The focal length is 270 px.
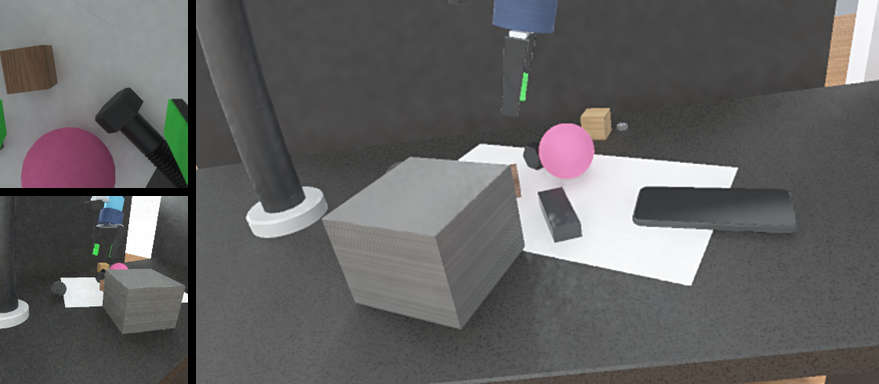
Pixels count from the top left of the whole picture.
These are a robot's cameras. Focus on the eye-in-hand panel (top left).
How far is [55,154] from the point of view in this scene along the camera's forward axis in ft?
0.545

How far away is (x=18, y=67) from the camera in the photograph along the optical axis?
0.185m

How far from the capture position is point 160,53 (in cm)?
20.7

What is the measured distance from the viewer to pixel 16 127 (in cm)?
22.5

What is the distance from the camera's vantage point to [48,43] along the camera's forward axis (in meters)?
0.211

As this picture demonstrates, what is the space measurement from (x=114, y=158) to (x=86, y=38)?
10.0 cm

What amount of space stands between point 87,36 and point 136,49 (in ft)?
0.129

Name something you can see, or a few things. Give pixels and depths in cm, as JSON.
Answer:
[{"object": "bolt", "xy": [140, 133], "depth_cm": 19.2}, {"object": "ball", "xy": [68, 161], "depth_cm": 16.3}, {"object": "cube", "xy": [28, 69], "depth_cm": 18.4}]

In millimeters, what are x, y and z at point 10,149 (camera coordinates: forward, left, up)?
(228, 71, -48)

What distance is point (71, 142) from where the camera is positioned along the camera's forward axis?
0.566 feet

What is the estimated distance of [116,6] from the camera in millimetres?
203

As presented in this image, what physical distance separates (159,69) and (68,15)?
8.1 centimetres

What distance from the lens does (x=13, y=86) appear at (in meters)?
0.187

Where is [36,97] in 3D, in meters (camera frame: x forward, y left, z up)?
(0.219, 0.047, -0.003)
